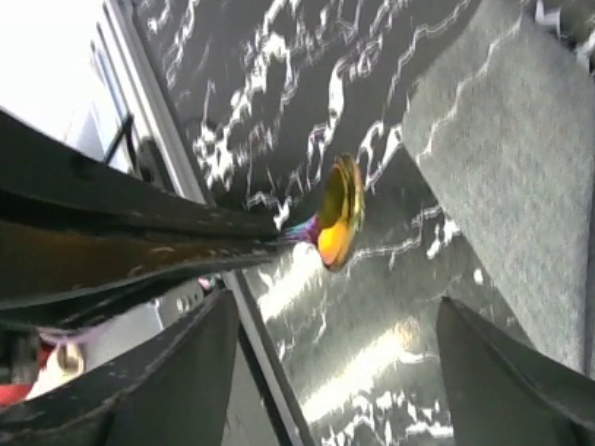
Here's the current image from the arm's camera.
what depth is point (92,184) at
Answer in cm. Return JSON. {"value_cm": 16.7}
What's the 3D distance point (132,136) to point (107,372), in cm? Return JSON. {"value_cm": 58.4}
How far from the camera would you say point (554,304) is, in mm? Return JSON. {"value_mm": 236}
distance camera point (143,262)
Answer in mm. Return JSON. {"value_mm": 176}
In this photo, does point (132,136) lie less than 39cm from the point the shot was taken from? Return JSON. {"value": false}
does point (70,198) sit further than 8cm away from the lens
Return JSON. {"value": true}
